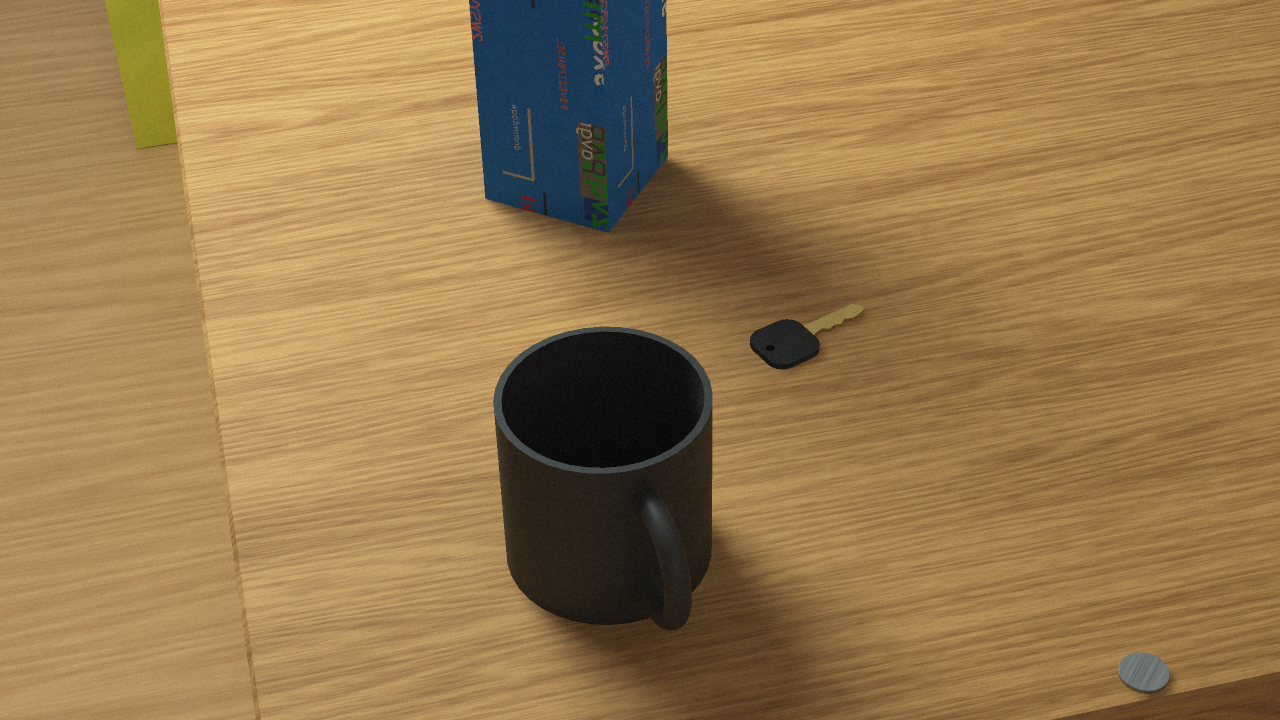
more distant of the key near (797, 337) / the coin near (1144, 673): the key
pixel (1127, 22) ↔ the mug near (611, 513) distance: 50.2 cm
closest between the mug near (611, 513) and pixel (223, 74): the mug near (611, 513)
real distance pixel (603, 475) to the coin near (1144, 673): 21.4 cm
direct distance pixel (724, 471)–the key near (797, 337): 8.8 cm
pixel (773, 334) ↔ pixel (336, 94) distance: 29.2 cm
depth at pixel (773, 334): 92.3 cm
